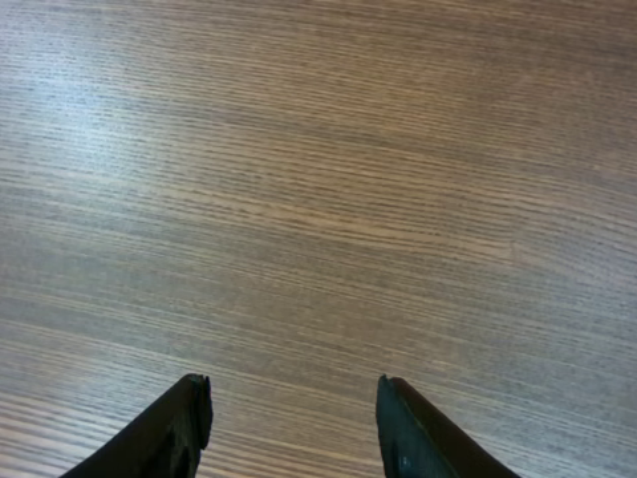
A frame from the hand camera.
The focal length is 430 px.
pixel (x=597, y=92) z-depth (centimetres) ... 21.5
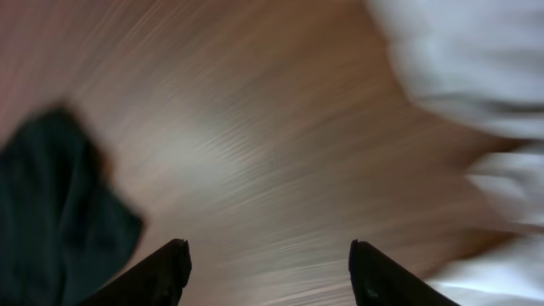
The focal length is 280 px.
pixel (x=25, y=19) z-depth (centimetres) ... 27.3
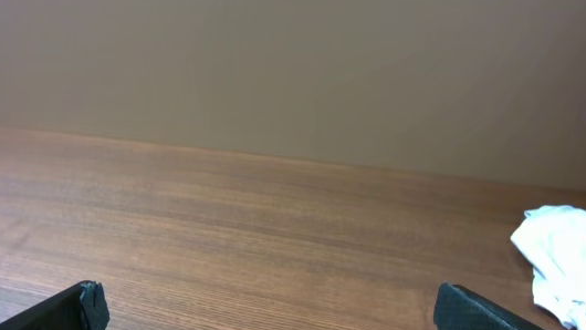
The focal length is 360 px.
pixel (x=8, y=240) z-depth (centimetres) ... 39.1
